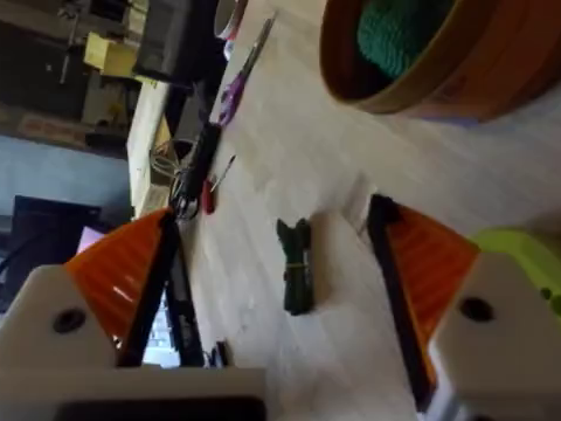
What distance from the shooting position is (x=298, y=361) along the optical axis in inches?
17.27

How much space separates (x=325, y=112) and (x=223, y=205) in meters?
0.305

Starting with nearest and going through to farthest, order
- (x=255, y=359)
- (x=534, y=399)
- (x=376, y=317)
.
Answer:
(x=534, y=399) → (x=376, y=317) → (x=255, y=359)

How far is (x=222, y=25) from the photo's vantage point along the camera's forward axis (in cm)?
90.7

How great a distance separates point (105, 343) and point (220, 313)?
55.4 cm

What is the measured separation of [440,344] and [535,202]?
161mm

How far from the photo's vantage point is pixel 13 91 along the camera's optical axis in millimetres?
3153

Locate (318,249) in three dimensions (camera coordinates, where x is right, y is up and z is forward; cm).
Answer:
(3.9, -4.1, 44.9)

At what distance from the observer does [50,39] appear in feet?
10.502

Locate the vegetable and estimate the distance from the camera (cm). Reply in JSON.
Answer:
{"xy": [297, 266], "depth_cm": 44.6}

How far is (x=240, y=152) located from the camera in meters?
0.713

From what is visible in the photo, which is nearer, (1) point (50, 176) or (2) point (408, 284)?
(2) point (408, 284)

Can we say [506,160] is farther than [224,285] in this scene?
No

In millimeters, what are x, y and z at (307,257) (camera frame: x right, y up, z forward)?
(29, -51, 462)

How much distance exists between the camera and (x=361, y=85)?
11.58 inches

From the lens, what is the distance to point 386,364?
1.102ft

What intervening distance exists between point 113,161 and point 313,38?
3.323 m

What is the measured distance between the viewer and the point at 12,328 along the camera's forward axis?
12.2cm
